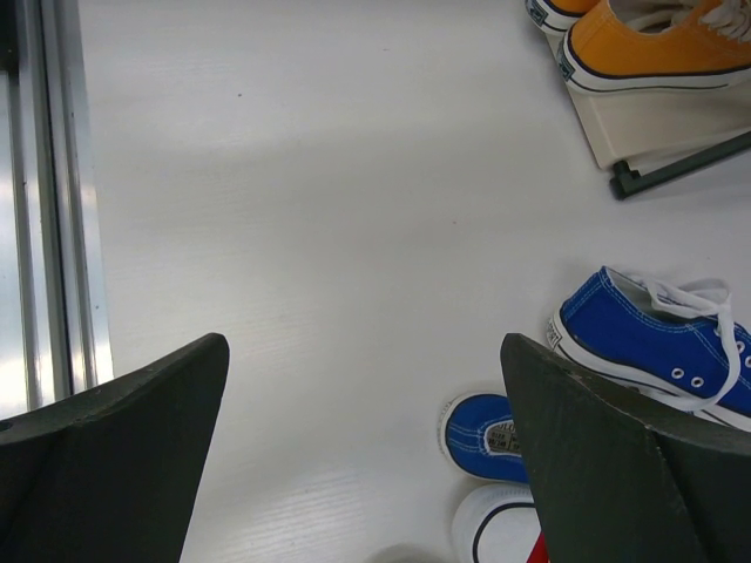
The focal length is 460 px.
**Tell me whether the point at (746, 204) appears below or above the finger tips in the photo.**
above

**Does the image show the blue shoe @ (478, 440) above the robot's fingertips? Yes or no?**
no

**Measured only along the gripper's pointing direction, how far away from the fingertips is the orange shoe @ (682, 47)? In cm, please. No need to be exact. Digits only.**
33

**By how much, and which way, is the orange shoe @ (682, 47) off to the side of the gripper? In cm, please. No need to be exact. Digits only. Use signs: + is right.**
27

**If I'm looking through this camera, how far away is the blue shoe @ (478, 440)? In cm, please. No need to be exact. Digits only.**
30

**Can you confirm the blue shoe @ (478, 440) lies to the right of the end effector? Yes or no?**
yes

